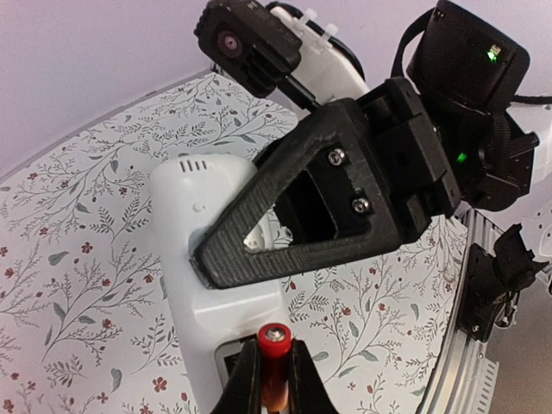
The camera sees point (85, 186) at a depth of 396 millimeters.
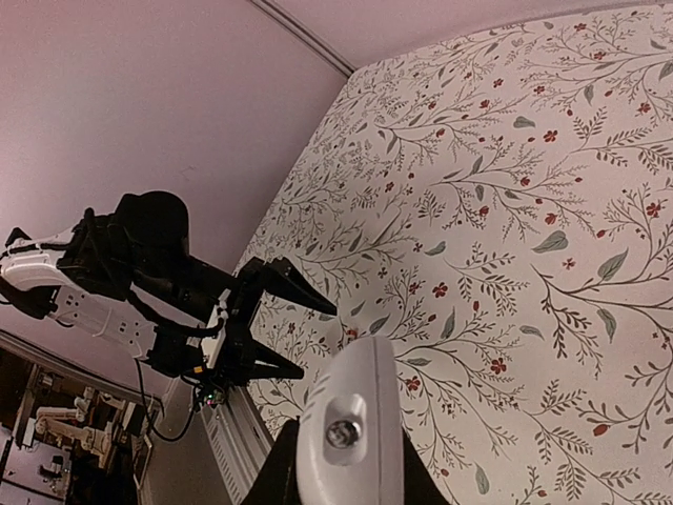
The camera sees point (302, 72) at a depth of 842 millimeters.
